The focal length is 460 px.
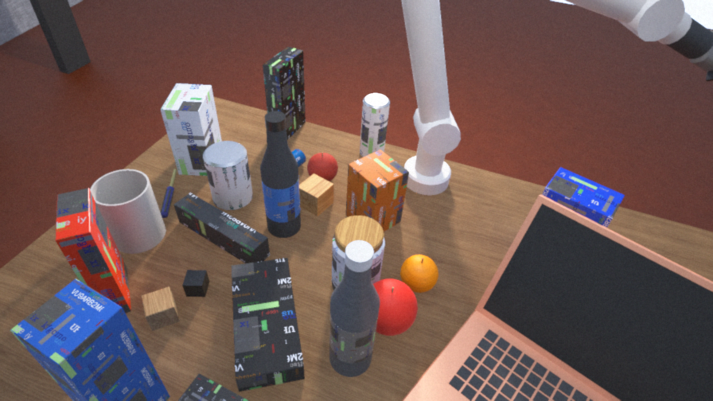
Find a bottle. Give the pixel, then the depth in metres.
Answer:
(280, 180), 0.707 metres

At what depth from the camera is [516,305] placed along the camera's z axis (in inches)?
26.03

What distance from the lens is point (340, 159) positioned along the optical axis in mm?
967

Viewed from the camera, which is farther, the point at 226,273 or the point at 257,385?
the point at 226,273

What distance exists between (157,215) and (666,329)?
75.0 cm

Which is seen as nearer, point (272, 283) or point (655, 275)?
point (655, 275)

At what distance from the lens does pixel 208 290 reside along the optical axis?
712 mm

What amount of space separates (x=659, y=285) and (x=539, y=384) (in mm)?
199

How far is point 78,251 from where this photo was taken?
0.570 m

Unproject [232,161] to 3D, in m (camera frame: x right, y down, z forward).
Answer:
(-0.210, -0.065, 0.772)

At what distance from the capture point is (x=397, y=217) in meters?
0.824

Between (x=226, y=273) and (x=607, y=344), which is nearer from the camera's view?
(x=607, y=344)

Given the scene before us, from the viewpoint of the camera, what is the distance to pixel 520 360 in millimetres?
641

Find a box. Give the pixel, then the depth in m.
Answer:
(222, 229), 0.745 m

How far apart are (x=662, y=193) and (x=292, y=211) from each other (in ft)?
7.813

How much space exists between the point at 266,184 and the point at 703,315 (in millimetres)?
603

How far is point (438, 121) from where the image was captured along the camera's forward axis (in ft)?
2.609

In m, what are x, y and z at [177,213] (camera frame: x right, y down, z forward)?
(-0.312, 0.023, 0.794)

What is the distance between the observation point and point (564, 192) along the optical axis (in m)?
0.674
